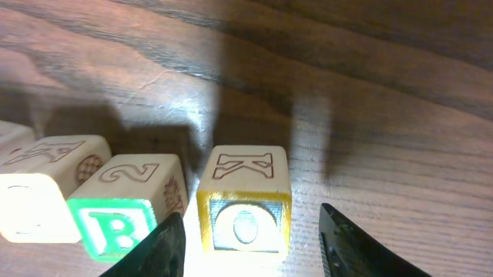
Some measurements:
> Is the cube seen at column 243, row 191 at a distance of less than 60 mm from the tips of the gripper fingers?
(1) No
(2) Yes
2
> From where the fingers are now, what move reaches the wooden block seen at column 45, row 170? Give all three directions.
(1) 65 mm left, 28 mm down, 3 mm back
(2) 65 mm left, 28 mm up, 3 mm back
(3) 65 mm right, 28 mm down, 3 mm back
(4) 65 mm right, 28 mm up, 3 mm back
2
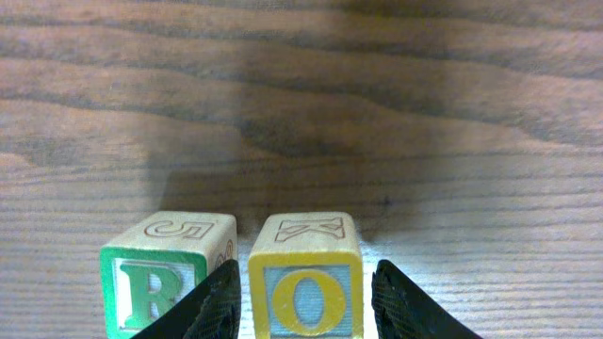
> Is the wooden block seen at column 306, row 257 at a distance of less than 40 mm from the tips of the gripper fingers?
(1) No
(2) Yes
2
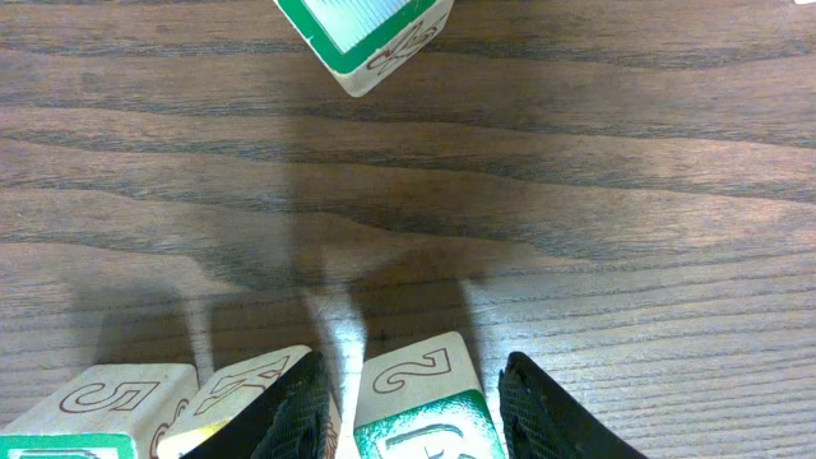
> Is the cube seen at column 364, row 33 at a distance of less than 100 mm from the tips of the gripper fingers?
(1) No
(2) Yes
2
